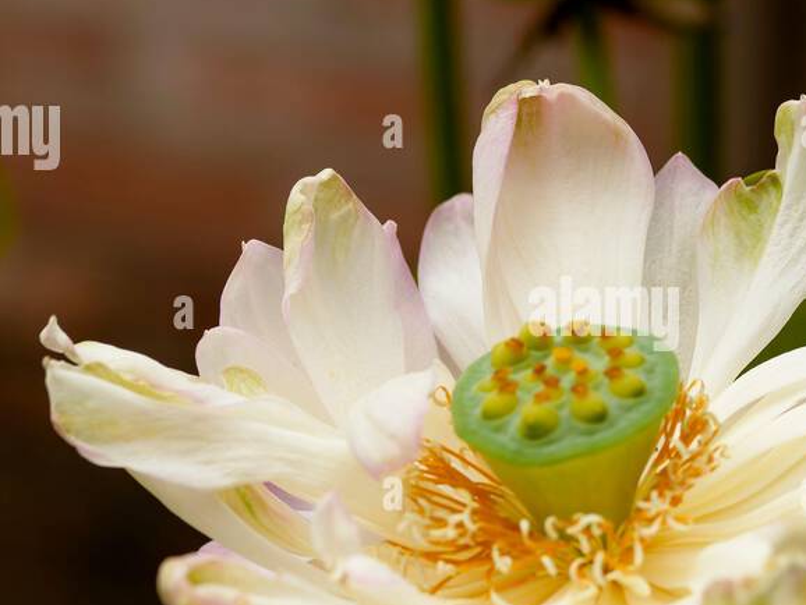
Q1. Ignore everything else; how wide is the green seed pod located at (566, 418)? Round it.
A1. about 3 cm

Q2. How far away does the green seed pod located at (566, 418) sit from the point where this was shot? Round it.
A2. about 43 cm

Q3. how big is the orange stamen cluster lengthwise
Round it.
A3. about 5 cm

